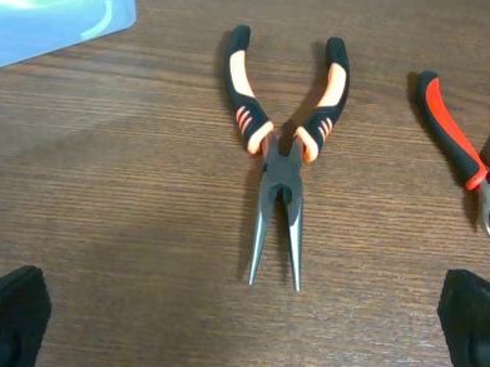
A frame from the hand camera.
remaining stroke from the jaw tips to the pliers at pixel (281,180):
0.108 m.
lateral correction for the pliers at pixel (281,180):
Right.
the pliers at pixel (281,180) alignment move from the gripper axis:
Right by 0.019 m and down by 0.034 m.
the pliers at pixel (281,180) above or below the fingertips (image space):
Above.
